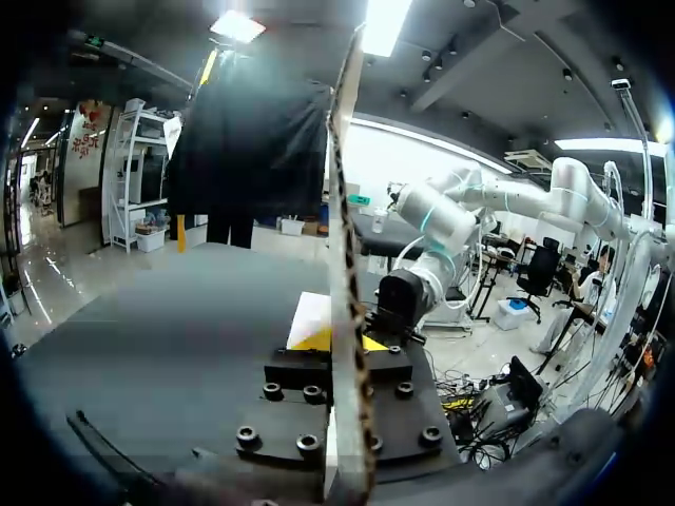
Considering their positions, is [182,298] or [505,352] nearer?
[182,298]

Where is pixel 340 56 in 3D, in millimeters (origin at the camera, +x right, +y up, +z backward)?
(14, 3080, -2609)

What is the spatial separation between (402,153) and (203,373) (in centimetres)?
511.0

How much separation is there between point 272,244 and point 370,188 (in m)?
2.49

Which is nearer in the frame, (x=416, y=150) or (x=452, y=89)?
(x=452, y=89)

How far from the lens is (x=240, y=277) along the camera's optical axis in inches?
20.73

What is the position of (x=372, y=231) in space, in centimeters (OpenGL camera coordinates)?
(23.0, 11.1, -151.8)

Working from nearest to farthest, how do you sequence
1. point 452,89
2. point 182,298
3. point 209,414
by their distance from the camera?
point 209,414 → point 182,298 → point 452,89

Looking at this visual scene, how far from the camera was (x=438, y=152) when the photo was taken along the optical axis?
453.6 cm

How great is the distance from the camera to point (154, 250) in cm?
211.9

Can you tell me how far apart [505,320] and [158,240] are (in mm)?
4213

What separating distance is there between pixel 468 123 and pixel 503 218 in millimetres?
2725

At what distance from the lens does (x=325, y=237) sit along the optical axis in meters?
4.27

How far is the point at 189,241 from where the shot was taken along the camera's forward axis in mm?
2692

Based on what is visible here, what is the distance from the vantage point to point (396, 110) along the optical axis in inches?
155.08

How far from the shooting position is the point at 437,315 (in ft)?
5.51

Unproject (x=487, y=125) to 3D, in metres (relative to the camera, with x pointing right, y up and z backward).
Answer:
(3.398, 2.784, -3.698)

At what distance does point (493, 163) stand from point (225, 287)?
6.22 meters

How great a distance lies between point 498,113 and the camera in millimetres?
2924

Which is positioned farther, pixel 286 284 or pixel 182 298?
pixel 286 284

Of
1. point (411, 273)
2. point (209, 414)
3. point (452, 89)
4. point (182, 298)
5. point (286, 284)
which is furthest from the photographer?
point (452, 89)

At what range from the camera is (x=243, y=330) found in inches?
13.46

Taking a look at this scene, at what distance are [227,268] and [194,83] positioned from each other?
4469 millimetres
